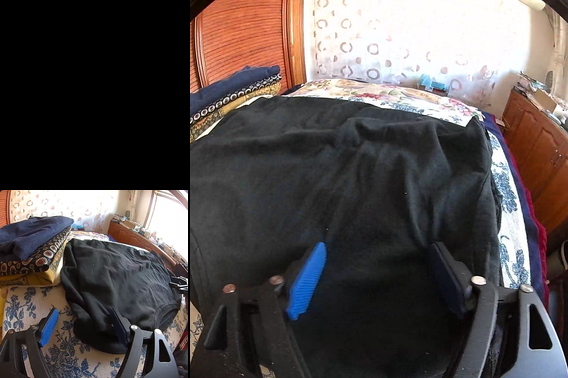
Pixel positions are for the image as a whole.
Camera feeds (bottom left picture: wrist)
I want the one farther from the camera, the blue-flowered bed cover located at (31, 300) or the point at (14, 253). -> The blue-flowered bed cover located at (31, 300).
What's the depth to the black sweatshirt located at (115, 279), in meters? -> 0.176 m.
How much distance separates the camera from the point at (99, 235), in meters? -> 1.271 m.
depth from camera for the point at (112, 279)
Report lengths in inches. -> 6.8 in.
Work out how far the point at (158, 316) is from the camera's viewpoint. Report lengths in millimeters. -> 143 mm.
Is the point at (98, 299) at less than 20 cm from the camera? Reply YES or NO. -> YES.
